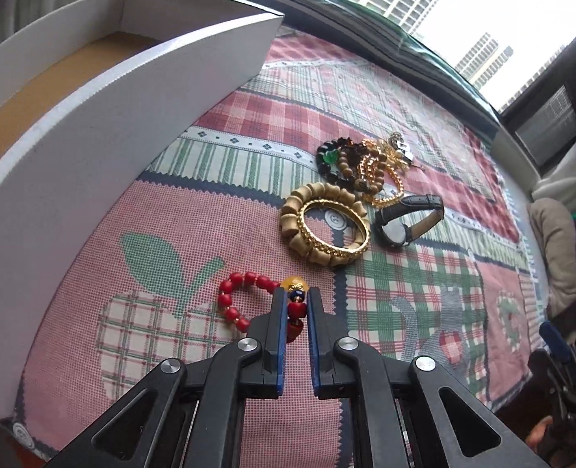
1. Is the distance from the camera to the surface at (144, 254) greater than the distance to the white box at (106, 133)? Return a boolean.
True
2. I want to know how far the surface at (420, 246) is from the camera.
27.6 centimeters
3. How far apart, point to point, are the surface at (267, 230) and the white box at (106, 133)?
14.5 centimeters
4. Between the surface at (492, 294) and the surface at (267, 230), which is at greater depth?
The surface at (492, 294)
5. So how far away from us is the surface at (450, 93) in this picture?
56.9 centimeters
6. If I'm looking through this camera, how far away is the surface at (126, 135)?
13.3 centimeters
